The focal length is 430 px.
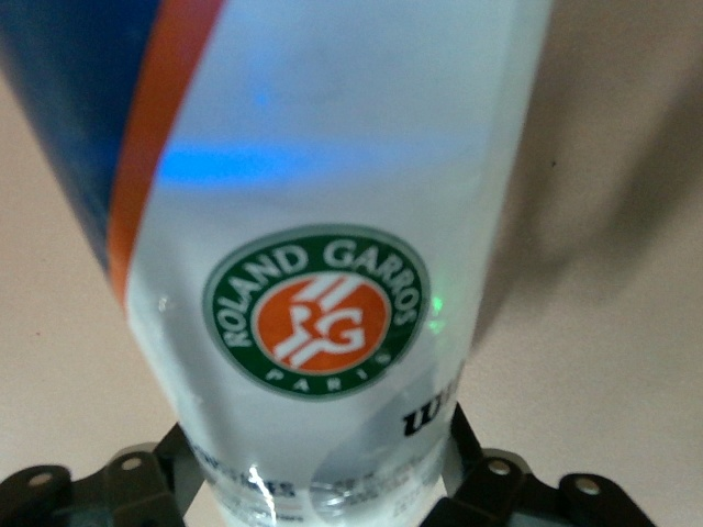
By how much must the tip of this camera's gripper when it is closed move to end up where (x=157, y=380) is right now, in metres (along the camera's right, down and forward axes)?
(-0.082, -0.010, 0.033)

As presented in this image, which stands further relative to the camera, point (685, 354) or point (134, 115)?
point (685, 354)

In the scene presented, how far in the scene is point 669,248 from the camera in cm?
12.0

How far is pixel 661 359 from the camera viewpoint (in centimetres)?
14.8

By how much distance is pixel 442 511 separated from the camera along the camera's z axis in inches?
3.36

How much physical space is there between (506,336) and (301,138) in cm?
12.0

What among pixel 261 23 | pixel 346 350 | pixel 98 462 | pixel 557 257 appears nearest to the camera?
pixel 261 23

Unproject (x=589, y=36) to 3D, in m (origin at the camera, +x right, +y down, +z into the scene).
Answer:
(0.050, -0.049, 0.090)

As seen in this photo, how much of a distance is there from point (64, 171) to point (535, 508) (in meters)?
0.154

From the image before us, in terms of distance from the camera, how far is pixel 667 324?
0.138 metres

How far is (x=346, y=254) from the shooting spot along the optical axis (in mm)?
65

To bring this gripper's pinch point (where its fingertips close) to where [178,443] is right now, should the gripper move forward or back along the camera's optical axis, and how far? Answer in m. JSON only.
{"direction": "back", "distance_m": 0.043}

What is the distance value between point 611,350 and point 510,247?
6.0cm

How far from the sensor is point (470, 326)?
9.6 centimetres

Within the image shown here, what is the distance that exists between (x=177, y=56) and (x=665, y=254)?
132 millimetres

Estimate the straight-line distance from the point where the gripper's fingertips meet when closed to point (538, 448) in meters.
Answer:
0.101

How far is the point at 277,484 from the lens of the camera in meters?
0.094

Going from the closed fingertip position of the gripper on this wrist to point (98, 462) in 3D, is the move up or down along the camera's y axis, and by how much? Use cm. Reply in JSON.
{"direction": "down", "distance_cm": 6.0}

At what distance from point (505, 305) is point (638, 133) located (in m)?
0.063

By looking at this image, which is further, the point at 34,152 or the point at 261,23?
the point at 34,152

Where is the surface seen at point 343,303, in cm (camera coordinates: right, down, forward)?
(-0.2, 0.6, 6.9)

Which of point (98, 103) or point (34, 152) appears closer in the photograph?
point (98, 103)

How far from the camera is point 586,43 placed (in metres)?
0.091

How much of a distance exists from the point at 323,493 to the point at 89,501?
5.7 cm

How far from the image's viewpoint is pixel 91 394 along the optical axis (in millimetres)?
214

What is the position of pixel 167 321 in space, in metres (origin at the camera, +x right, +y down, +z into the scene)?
(-0.033, 0.009, 0.074)

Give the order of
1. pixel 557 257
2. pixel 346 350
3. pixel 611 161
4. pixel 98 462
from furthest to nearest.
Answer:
pixel 98 462 → pixel 557 257 → pixel 611 161 → pixel 346 350
